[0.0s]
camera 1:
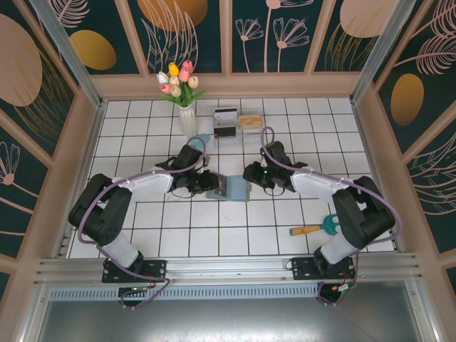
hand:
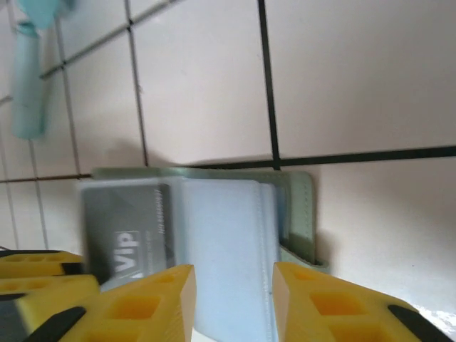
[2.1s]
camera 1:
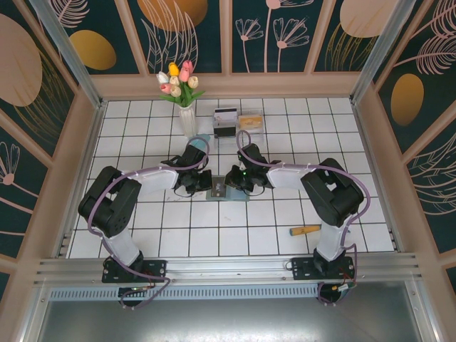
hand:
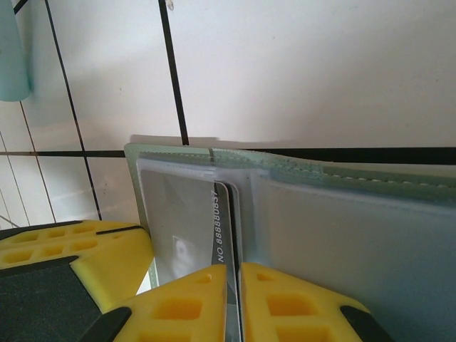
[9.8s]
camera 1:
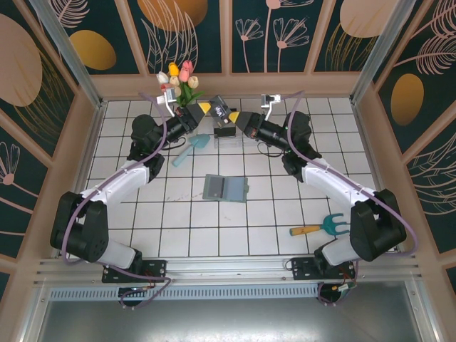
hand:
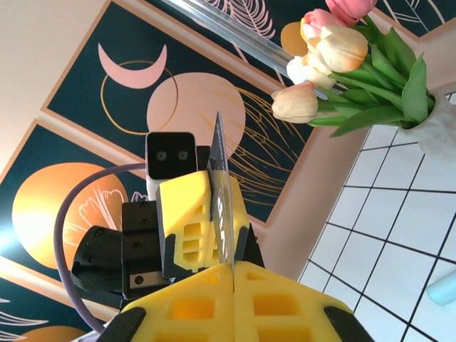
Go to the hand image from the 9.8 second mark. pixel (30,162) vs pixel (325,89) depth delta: 36.9 cm
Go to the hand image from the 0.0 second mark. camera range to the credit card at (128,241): 17.3 cm
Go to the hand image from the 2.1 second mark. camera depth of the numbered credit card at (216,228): 10.1 cm
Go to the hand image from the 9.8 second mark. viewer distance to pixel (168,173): 23.5 cm
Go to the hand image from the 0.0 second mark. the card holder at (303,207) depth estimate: 13.0 cm
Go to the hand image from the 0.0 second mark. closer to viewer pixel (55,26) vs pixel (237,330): Pixel (237,330)
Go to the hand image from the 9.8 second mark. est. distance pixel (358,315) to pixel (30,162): 75.0 cm
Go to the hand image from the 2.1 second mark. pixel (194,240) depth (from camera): 11.2 cm
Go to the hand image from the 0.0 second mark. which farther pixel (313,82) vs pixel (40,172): Pixel (40,172)
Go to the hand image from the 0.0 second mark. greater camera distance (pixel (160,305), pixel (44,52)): Pixel (44,52)
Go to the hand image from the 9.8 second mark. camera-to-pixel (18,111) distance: 64.8 cm
